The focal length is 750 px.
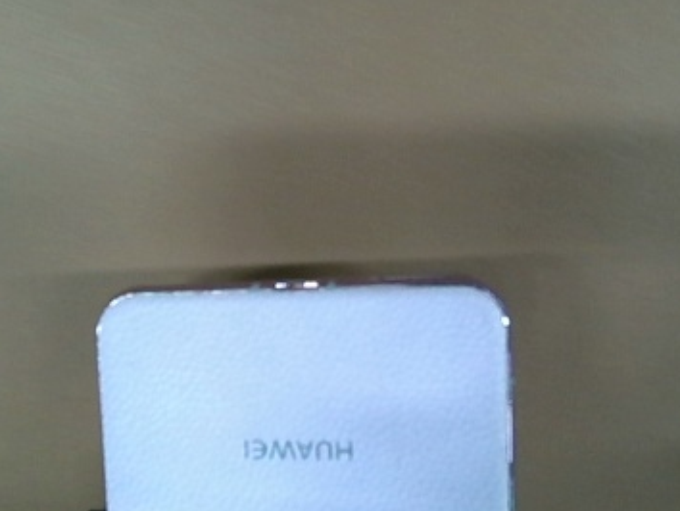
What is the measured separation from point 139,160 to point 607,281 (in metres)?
0.116

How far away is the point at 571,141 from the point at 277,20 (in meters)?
0.074

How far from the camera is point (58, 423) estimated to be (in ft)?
0.606

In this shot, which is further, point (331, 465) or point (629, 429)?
point (629, 429)

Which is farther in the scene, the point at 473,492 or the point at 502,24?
the point at 502,24

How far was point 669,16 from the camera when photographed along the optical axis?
0.170 m

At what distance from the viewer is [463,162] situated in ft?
0.574

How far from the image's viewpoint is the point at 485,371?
0.128 m

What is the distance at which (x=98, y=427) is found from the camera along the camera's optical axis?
0.606 feet

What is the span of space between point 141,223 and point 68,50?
41 millimetres

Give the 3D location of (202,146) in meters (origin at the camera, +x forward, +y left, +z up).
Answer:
(0.173, 0.031, 0.025)

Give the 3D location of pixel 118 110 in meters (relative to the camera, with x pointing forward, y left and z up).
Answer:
(0.171, 0.050, 0.033)

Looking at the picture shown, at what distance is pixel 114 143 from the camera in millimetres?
173

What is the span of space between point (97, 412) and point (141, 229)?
1.86 inches

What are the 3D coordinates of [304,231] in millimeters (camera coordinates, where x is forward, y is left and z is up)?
(177, 8, 6)

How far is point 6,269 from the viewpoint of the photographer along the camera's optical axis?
0.582ft

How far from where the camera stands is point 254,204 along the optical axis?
176 mm

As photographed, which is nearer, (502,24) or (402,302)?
(402,302)

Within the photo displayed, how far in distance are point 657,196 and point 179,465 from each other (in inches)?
4.95

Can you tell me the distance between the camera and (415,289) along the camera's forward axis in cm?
13.0
